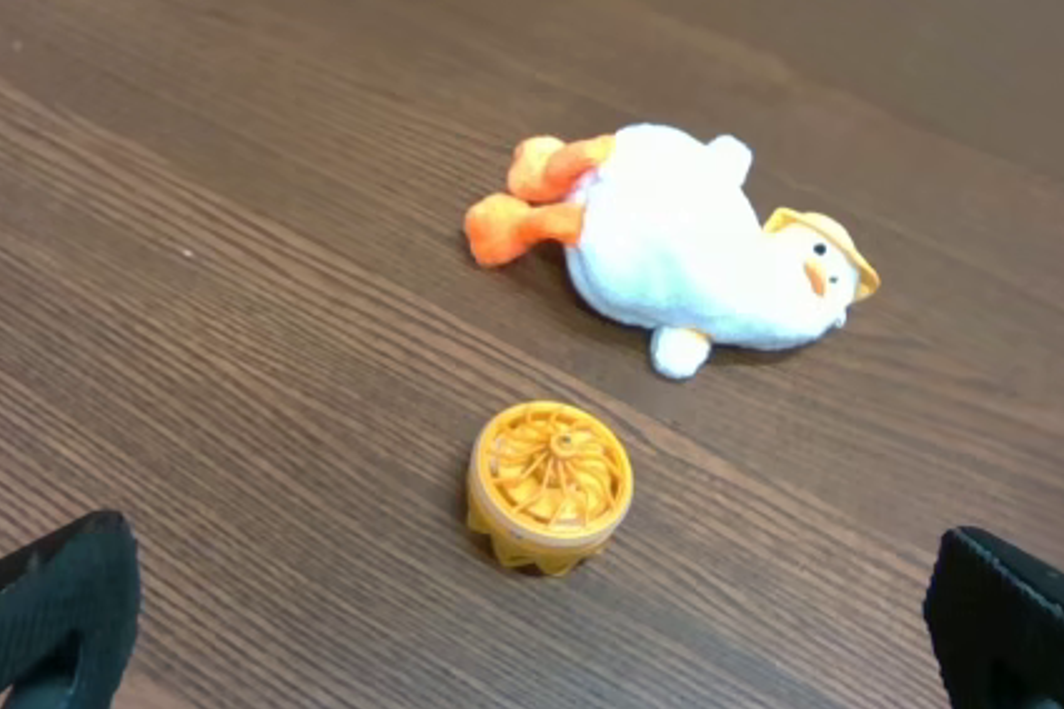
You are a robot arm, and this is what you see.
Side to side, the width of the small orange disc near (549, 487) is about 0.051 m.
